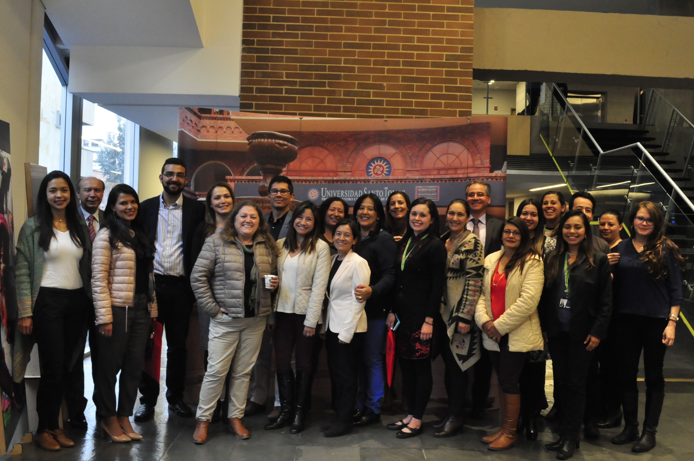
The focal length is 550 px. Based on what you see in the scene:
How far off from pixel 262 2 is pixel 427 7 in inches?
65.2

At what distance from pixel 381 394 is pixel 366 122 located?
238 cm

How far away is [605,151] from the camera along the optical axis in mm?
8153

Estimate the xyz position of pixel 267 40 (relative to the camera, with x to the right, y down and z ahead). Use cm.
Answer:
(-78, -188, 544)

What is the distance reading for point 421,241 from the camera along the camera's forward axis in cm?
361

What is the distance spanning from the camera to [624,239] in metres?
3.70

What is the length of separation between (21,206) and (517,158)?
330 inches

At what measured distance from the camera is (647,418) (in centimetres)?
355

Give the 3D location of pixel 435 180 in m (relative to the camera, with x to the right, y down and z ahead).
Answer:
(0.76, -0.44, 4.73)

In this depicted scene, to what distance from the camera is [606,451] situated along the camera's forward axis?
3.47 m

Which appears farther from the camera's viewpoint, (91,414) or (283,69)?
(283,69)

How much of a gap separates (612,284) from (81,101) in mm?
5446

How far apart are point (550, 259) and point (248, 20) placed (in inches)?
148

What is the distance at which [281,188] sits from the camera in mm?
4082

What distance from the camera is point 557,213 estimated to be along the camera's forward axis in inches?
157

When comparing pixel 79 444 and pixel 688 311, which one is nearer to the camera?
pixel 79 444

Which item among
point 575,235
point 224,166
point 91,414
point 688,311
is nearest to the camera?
point 575,235

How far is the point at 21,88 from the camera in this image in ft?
14.3

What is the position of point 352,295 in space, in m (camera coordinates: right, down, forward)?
(0.04, 0.42, 3.60)

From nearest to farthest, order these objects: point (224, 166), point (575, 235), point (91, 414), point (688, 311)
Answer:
point (575, 235), point (91, 414), point (224, 166), point (688, 311)

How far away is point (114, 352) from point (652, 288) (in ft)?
11.2

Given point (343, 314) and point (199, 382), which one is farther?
point (199, 382)

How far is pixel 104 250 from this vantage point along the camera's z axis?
11.1 feet
